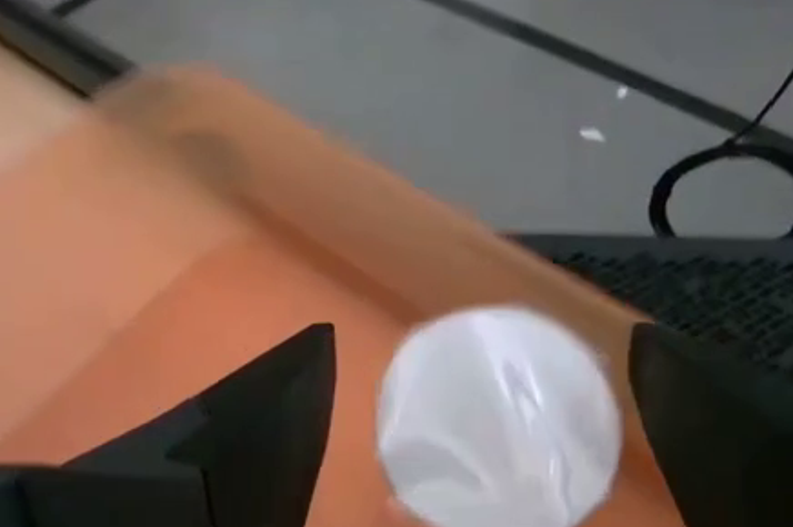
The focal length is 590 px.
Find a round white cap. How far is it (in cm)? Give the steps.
Pixel: (499, 433)
Edge pixels: (380, 463), (615, 405)
Apparent size = √((615 - 380)² + (463 - 405)²) = 242 px
Real size ≈ 4.3 cm
Distance from the camera = focal length × real size / apparent size = 590 × 4.3 / 242 = 10.5 cm
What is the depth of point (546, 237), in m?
0.541
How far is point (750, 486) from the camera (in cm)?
7.2
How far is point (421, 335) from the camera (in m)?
0.116
